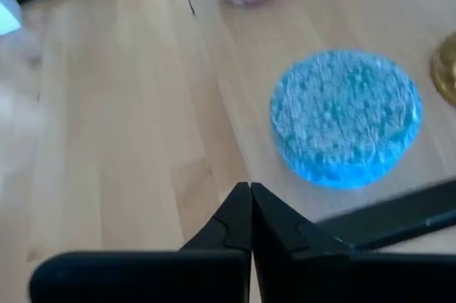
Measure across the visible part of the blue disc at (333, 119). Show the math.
Physical span ≈ 6.0 cm
Opposite edges: (271, 119), (421, 119)
Span in pixels = 421 − 271 = 150 px
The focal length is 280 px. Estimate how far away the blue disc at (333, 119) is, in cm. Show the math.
Distance = focal length × physical span / span in pixels = 280 × 6.0 / 150 = 11.2 cm
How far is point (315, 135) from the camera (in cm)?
11.6
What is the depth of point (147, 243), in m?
0.299
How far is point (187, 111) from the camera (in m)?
0.364
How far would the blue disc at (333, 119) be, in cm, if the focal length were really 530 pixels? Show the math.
Distance = focal length × physical span / span in pixels = 530 × 6.0 / 150 = 21.2 cm
